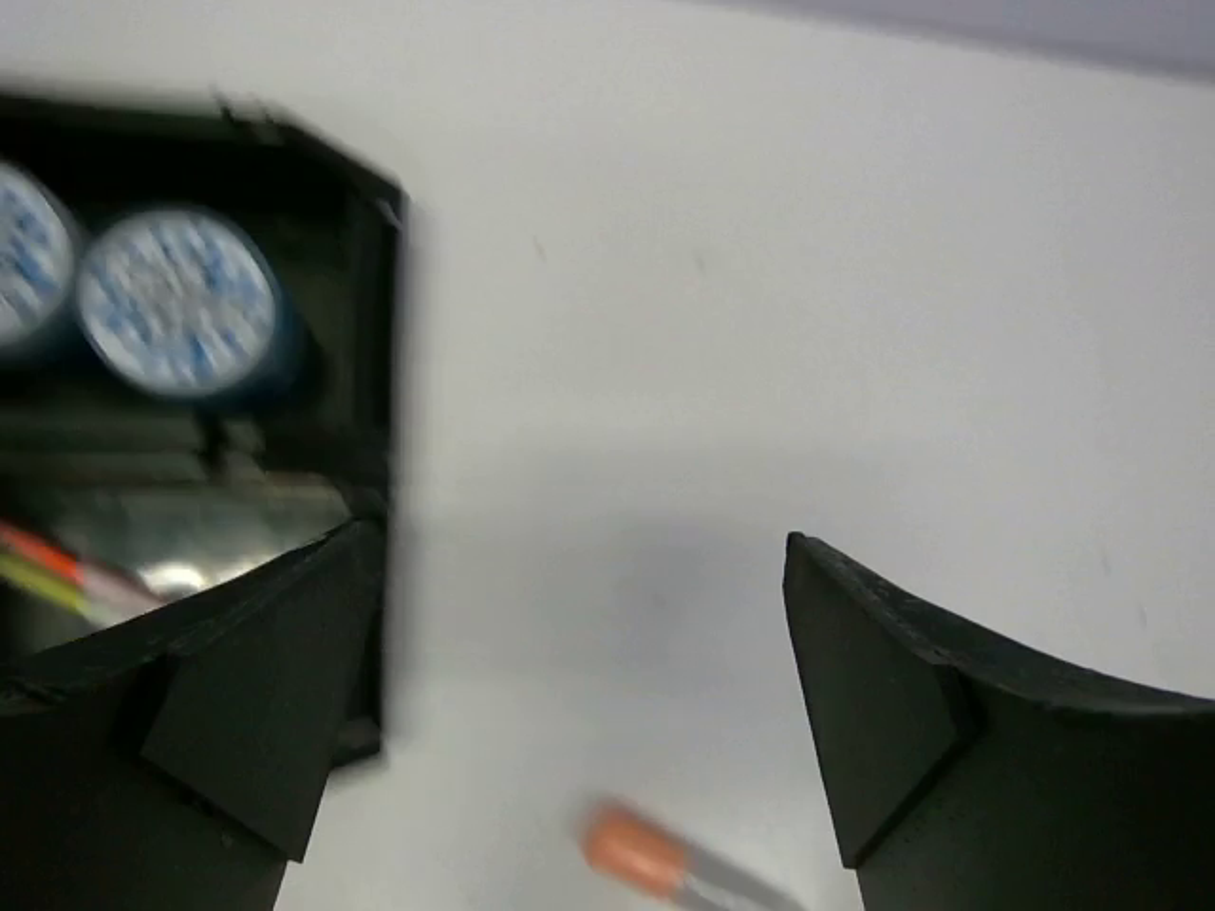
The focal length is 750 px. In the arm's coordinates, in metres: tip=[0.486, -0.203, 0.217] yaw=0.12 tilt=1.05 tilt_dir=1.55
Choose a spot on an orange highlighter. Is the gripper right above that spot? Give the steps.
Orange highlighter: pixel (627, 845)
Where the gripper would land: (493, 561)
Gap right in the picture ≈ 0.061 m
Gap up in the picture ≈ -0.124 m
Picture right, in the arm's axes = (cos(yaw), sin(yaw)) = (cos(0.12), sin(0.12)) = (0.993, 0.120)
Picture up, in the arm's axes = (-sin(yaw), cos(yaw)) = (-0.120, 0.993)
Move = gap right * picture right + gap up * picture up = 0.061 * (0.993, 0.120) + (-0.124) * (-0.120, 0.993) = (0.075, -0.116) m
Target = tip + move = (0.486, -0.203) + (0.075, -0.116) = (0.561, -0.319) m
Distance to move = sqrt(0.075^2 + (-0.116)^2) = 0.138 m
Lined up (within 0.02 m)? 0.138 >= 0.02, so no
